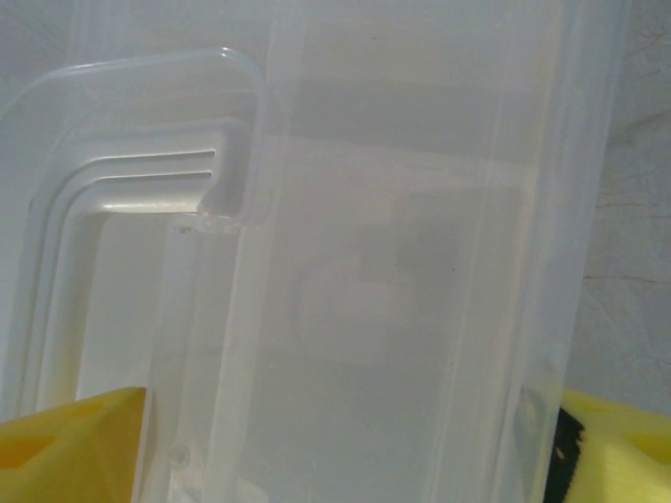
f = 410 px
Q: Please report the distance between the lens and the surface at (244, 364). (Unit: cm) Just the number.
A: 20.5
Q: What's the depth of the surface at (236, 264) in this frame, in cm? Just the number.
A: 20.8
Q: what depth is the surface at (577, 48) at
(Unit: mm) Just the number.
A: 176
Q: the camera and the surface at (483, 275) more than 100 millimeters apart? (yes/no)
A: Yes.
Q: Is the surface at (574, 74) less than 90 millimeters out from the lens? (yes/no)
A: No.
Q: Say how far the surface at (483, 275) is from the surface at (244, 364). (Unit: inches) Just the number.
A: 4.8
